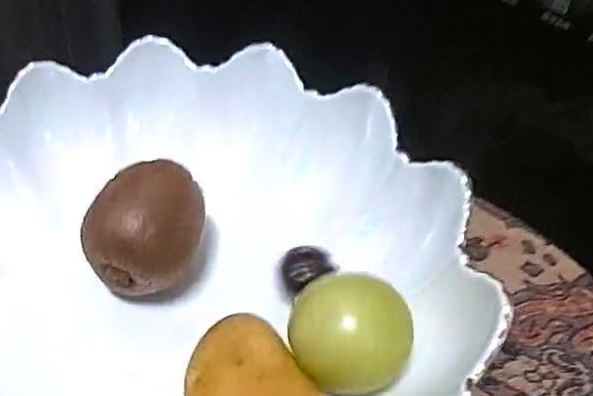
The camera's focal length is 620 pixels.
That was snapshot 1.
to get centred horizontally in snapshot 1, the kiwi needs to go right.
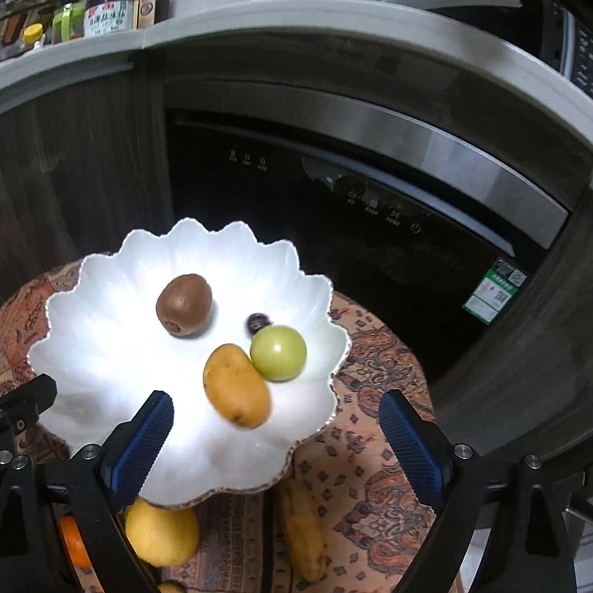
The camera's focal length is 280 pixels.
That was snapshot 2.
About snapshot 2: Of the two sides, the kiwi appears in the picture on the left.
